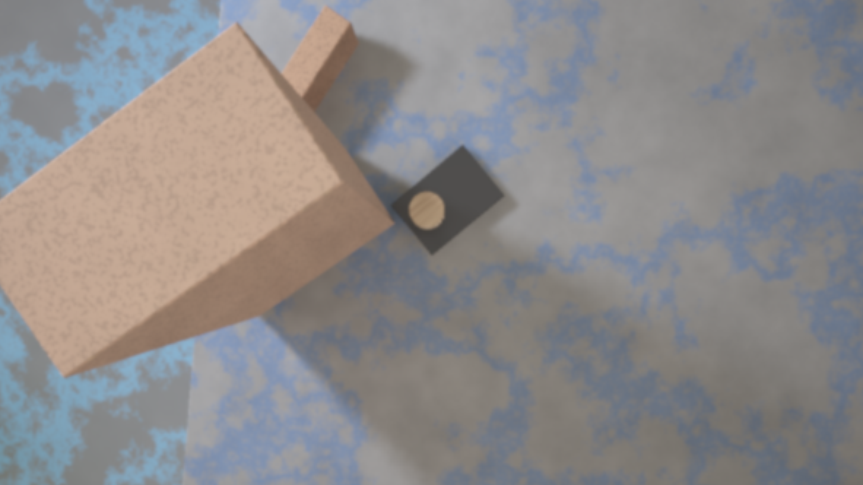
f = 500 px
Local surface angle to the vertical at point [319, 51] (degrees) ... 89 degrees
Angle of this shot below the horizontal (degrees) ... 88 degrees
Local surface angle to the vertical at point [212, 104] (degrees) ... 90 degrees
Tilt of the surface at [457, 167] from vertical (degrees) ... 90 degrees
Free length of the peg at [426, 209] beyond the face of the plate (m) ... 0.02 m
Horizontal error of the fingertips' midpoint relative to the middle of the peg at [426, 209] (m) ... 0.08 m
